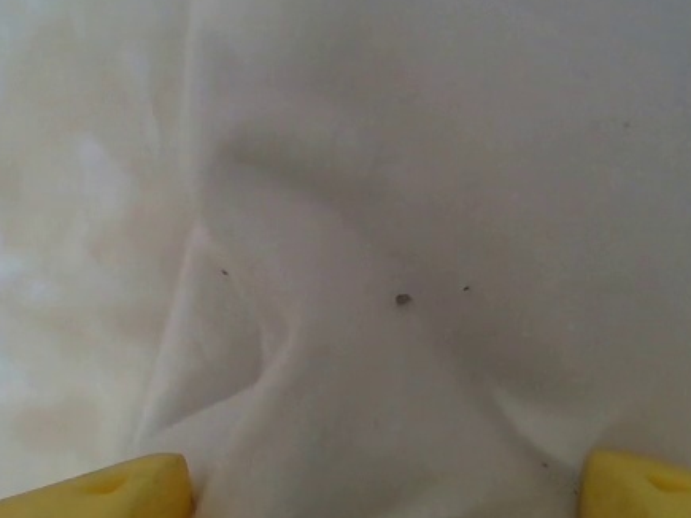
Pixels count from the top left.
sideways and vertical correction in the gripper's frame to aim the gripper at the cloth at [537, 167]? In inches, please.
Right: 1.1 in, up: 1.5 in
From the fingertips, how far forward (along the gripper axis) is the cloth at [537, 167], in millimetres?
36 mm
